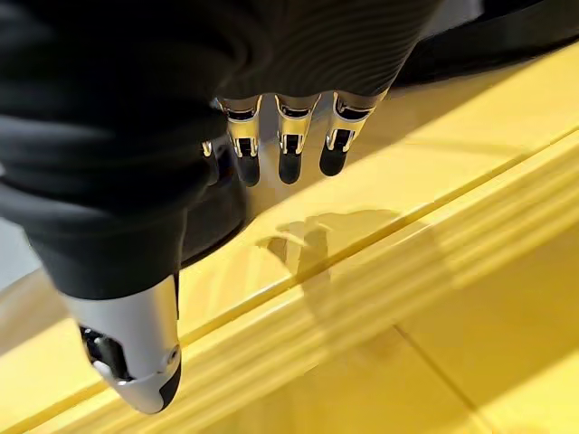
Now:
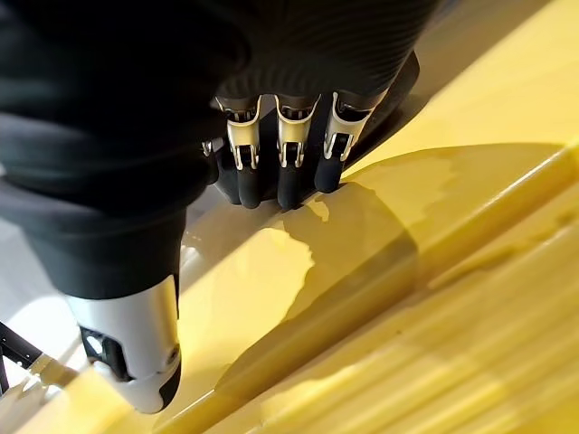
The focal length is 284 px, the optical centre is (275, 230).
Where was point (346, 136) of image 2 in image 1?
on the gripper
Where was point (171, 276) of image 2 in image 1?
on the gripper
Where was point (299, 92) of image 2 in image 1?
on the gripper
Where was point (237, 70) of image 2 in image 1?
on the gripper
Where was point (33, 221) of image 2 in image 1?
on the gripper
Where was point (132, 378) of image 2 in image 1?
on the gripper
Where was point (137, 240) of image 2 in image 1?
on the gripper
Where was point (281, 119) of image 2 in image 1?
on the gripper
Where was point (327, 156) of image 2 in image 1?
on the gripper
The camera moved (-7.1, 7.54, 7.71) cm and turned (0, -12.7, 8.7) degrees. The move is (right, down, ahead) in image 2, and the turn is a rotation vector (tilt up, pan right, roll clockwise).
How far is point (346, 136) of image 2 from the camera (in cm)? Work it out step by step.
In image 1: it moves with the camera, so can't triangulate
Depth by eye ≈ 12.7 cm
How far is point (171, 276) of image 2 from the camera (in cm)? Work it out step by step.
In image 1: it moves with the camera, so can't triangulate
Depth by eye ≈ 7.5 cm
